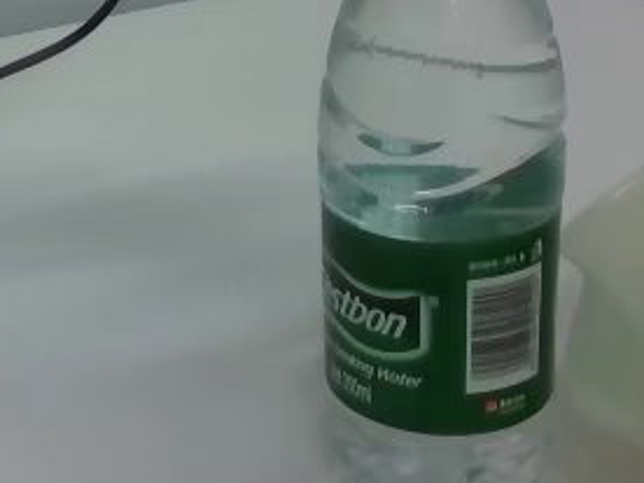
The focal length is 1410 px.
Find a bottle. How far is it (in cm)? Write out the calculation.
Location: (444, 92)
Edges: (323, 236), (556, 236)
Span in pixels = 556 - 323 = 233 px
Actual span ≈ 5.5 cm
Distance = focal length * actual span / span in pixels = 1410 * 5.5 / 233 = 33.3 cm
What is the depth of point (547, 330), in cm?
34.6
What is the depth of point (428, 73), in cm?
32.1
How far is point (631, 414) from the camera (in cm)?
33.1
